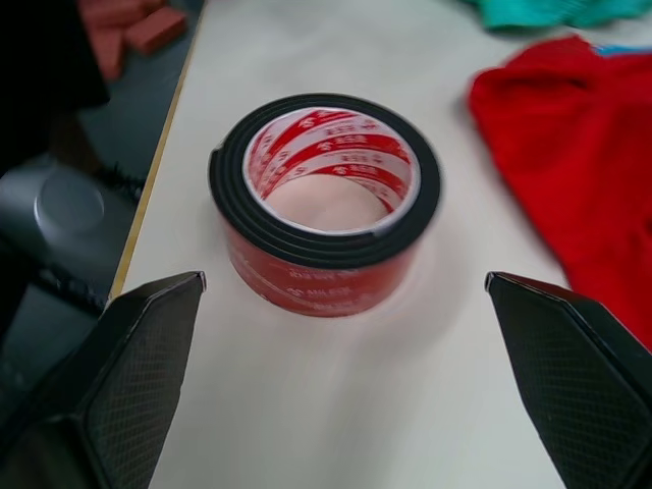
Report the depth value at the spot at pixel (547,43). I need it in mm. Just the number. 291
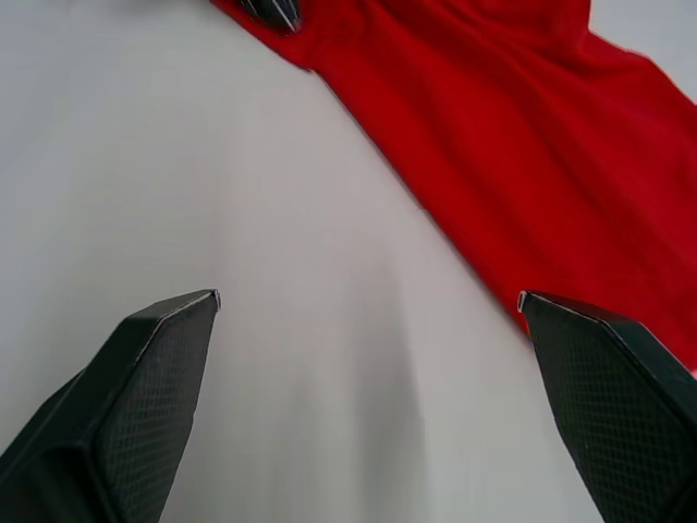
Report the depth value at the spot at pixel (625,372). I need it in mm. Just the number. 63
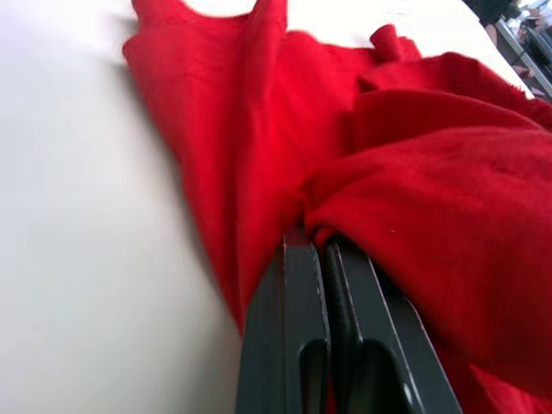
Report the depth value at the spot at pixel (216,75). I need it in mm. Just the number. 120
